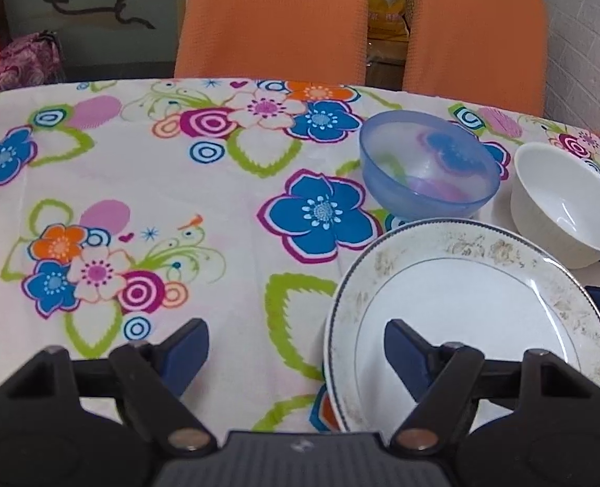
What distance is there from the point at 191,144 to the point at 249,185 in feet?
0.22

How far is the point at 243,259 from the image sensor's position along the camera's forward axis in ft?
0.75

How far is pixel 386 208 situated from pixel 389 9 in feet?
3.32

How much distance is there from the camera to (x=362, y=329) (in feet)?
0.62

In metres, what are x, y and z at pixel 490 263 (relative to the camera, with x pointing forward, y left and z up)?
(0.225, -0.120, -0.013)

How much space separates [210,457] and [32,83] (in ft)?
4.29

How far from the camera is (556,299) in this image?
20.7 cm

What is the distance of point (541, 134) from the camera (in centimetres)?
38.3

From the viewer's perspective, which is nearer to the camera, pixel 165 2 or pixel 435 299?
pixel 435 299

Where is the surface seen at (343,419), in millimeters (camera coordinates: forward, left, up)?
(145, -17, -71)

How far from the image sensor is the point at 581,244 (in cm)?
20.3

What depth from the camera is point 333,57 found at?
27.55 inches

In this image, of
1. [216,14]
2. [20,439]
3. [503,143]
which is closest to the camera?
[20,439]

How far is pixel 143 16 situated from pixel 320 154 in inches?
48.51

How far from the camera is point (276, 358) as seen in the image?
0.627 feet

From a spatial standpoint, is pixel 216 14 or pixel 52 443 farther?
pixel 216 14

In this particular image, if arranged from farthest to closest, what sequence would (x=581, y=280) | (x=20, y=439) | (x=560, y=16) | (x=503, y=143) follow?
(x=560, y=16) > (x=503, y=143) > (x=581, y=280) > (x=20, y=439)

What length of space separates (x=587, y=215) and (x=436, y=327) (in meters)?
0.19

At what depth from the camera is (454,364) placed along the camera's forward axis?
9.0cm

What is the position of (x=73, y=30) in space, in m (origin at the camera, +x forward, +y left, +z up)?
(1.096, 0.841, 0.777)

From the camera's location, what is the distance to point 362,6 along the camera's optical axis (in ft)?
2.10

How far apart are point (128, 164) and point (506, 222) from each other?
0.30 metres
